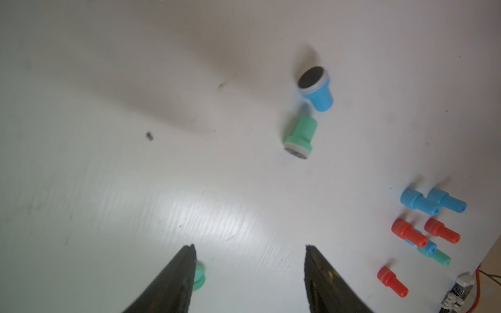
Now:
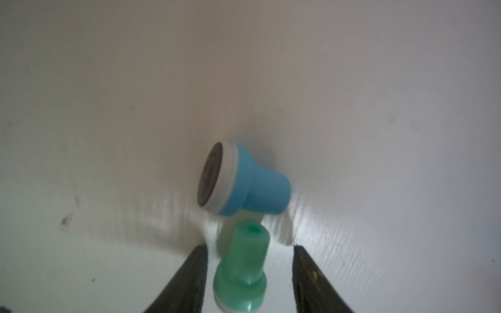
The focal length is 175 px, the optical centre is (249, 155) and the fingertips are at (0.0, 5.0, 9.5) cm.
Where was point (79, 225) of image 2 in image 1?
[227, 90]
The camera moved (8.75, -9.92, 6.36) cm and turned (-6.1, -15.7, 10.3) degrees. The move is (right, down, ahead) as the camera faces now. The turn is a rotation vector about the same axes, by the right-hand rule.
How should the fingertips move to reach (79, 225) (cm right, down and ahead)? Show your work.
Match in image 1: (227, 90)
Lens distortion: small
Corrected for the turn = (227, 90) rotated by (6.1, 15.7, -10.3) degrees = (262, 69)
Disparity in x = 262 - 79 = 183 px
Pixels from centre = 262 - 249 = 13 px
Depth = (focal length × move right - pixels from centre × move ahead) / disparity = (175 × 8.75 - 13 × 6.36) / 183 = (1531.25 - 82.68) / 183 = 1448.57 / 183 = 7.9 cm
Right of the camera ≈ -7.7 cm
Down from the camera ≈ 3.0 cm
Offset = (right, down, depth) - fingertips = (-7.7, 3.0, 7.9) - (0.0, 5.0, 9.5) = (-7.7, -2.0, -1.6) cm
Would closing now pinch that exact spot? no
